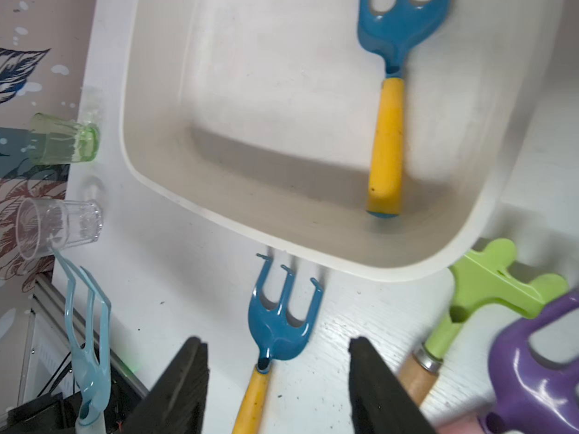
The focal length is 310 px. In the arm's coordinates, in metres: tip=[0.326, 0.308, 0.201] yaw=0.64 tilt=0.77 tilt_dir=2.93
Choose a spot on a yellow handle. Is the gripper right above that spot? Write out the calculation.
Yellow handle: at (385, 180)
Going straight down, the gripper lands at: (375, 279)
Error right in the picture ≈ -0.006 m (measured parallel to the ground, though from here the point appears right of the landing spot)
Error up in the picture ≈ 0.059 m
Picture right, in the arm's axes = (cos(yaw), sin(yaw)) = (cos(0.64), sin(0.64)) = (0.802, 0.597)
Picture up, in the arm's axes = (-sin(yaw), cos(yaw)) = (-0.597, 0.802)
Move = error right * picture right + error up * picture up = -0.006 * (0.802, 0.597) + 0.059 * (-0.597, 0.802) = (-0.040, 0.044) m
Target = tip + move = (0.326, 0.308) + (-0.040, 0.044) = (0.286, 0.352) m
Length of the move = sqrt((-0.040)^2 + 0.044^2) = 0.059 m
Lined up (within 0.02 m)? 0.059 >= 0.02, so no
